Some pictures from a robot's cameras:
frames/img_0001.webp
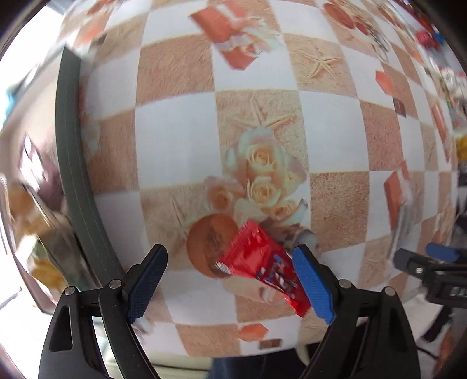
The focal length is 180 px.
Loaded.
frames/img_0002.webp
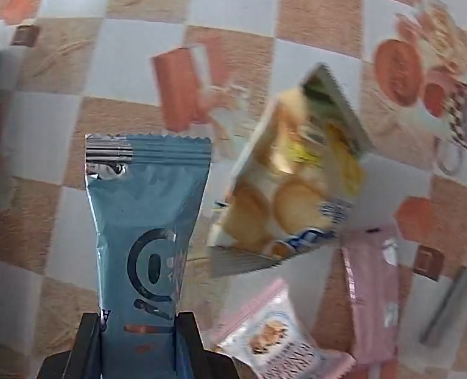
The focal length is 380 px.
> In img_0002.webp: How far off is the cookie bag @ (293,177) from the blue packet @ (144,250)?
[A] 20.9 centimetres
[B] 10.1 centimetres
[B] 10.1 centimetres
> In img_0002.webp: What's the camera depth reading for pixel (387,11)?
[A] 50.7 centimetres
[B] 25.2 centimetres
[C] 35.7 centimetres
[B] 25.2 centimetres
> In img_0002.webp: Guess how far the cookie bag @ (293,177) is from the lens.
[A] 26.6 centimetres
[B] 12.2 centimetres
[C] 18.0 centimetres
[C] 18.0 centimetres
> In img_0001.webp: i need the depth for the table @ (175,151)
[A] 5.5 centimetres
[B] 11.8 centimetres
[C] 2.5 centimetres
[B] 11.8 centimetres
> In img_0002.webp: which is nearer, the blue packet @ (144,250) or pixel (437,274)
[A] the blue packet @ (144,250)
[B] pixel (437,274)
[A] the blue packet @ (144,250)
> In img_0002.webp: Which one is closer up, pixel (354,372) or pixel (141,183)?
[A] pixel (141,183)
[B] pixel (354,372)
[A] pixel (141,183)
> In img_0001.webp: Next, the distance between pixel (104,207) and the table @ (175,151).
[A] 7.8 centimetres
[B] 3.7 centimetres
[A] 7.8 centimetres
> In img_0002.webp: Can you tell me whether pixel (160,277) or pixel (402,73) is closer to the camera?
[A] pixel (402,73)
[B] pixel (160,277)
[B] pixel (160,277)
